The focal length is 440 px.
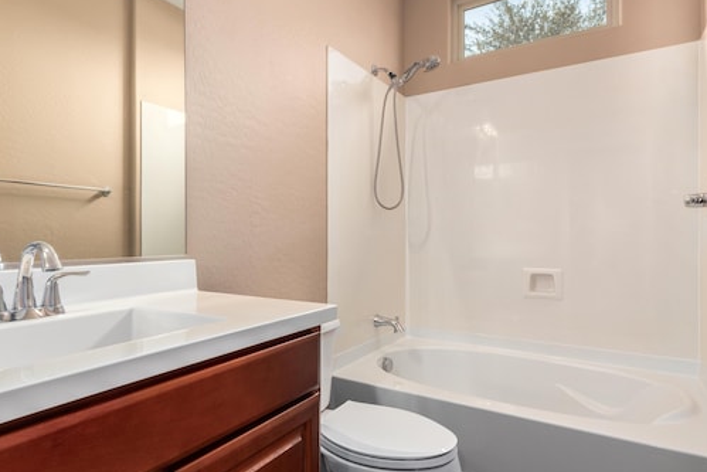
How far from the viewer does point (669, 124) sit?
209 centimetres

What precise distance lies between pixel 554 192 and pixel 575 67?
2.07 feet

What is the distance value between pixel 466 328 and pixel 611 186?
3.40 ft

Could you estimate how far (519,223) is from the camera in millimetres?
2399

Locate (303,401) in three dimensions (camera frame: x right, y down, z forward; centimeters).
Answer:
(-10, 35, 92)

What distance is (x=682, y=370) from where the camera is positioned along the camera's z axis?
6.74 feet

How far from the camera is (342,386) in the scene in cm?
191

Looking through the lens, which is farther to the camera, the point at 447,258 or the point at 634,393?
the point at 447,258

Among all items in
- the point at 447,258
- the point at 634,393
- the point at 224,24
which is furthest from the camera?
the point at 447,258

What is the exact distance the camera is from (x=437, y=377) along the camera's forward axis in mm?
2415

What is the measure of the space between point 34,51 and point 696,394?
2492mm

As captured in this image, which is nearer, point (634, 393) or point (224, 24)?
point (224, 24)

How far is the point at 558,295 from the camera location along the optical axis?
7.56 feet

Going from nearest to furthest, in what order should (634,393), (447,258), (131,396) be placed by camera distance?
(131,396), (634,393), (447,258)

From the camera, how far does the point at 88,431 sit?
0.52 meters

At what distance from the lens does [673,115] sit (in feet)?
6.84

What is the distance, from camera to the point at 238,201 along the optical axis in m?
1.53

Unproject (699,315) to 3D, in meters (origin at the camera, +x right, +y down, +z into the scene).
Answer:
(1.55, 0.36, 2.03)

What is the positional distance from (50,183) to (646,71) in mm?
2464

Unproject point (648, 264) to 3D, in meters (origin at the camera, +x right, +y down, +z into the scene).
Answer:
(1.39, 0.13, 2.13)

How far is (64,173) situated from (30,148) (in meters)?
0.09

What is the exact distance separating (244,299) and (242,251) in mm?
434
